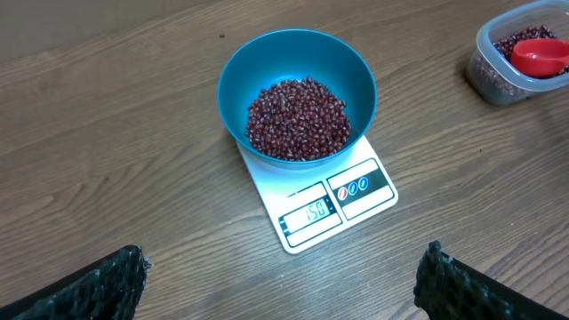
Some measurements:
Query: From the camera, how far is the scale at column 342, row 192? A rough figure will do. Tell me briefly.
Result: 348 mm.
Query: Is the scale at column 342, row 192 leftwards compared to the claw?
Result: No
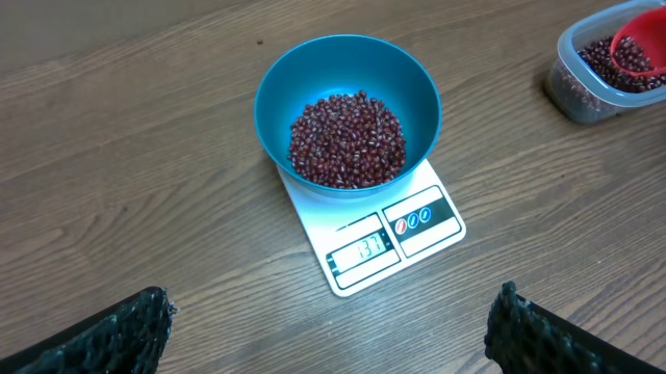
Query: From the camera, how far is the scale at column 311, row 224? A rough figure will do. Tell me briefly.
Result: 347 mm.
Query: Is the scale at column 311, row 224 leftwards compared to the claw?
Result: Yes
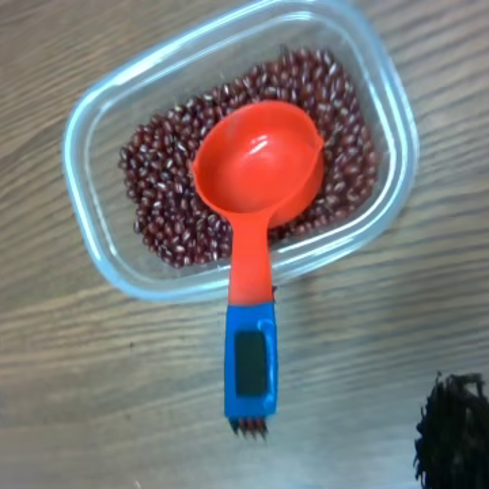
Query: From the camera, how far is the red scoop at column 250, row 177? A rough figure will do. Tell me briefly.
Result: 235 mm.
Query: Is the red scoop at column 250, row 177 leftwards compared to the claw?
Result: No
